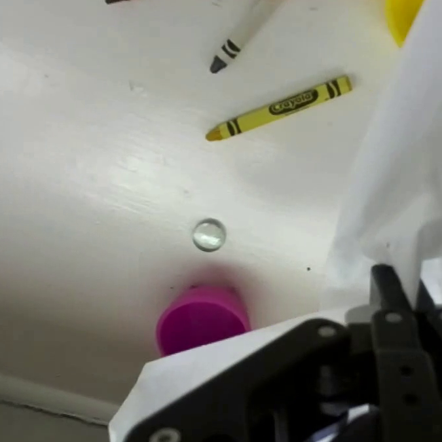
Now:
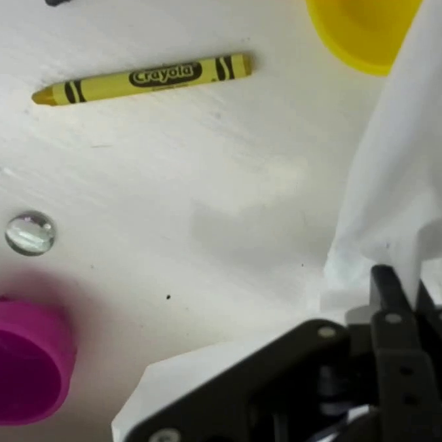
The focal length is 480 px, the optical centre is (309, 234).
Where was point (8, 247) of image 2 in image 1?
[195, 248]
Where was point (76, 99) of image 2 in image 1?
[235, 132]
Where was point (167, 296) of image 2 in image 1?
[308, 269]
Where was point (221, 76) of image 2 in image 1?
[332, 95]
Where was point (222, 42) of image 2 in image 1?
[329, 70]
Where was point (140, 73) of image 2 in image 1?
[276, 104]
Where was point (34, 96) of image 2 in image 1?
[207, 136]
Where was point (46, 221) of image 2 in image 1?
[218, 224]
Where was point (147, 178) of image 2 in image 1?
[285, 180]
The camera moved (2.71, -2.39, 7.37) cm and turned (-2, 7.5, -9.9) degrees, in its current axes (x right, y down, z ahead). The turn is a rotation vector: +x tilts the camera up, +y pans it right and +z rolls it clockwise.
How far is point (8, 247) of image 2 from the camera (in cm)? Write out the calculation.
Same point in image 1: (195, 248)
Lens distortion: small
With the camera's turn undone = (195, 248) rotated by (2, -7.5, 9.9) degrees = (127, 205)
Parallax in x = 127 - 8 = 119 px
Pixels from centre = 127 - 309 = -182 px
Depth = (focal length × move right - pixels from centre × move ahead) / parallax = (480 × 2.71 - (-182) × 7.37) / 119 = (1300.8 - (-1341.34)) / 119 = 2642.14 / 119 = 22.2 cm
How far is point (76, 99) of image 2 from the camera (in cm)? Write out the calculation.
Same point in image 1: (235, 132)
Lens distortion: small
With the camera's turn undone = (235, 132) rotated by (2, -7.5, 9.9) degrees = (189, 94)
Parallax in x = 189 - 76 = 113 px
Pixels from centre = 189 - 309 = -120 px
Depth = (focal length × move right - pixels from centre × move ahead) / parallax = (480 × 2.71 - (-120) × 7.37) / 113 = (1300.8 - (-884.4)) / 113 = 2185.2 / 113 = 19.3 cm
